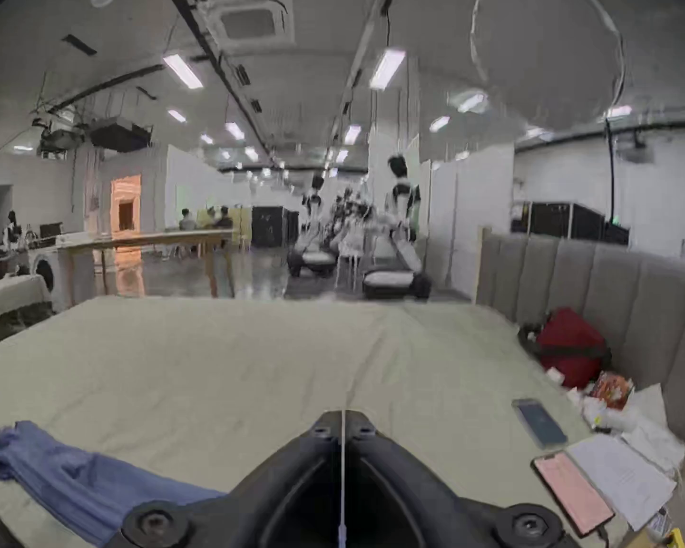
Going straight from the surface at <178, 353> to the surface at <415, 287> covers 2.29 m.
Going straight from the surface at <377, 153> to the surface at <193, 481> covers 6.40 m.
Going straight from the surface at <442, 294> to the surface at <482, 251> covers 2.28 m.
Seen from the camera, the surface at <482, 251> lies at a depth of 1.17 m.
Relative to the camera, the surface at <178, 353> sits at a depth of 0.59 m.
Of the surface at <377, 153> and the surface at <308, 115>, the one with the larger depth is the surface at <308, 115>.
The distance between the lens and the surface at <193, 481> is 0.24 m.
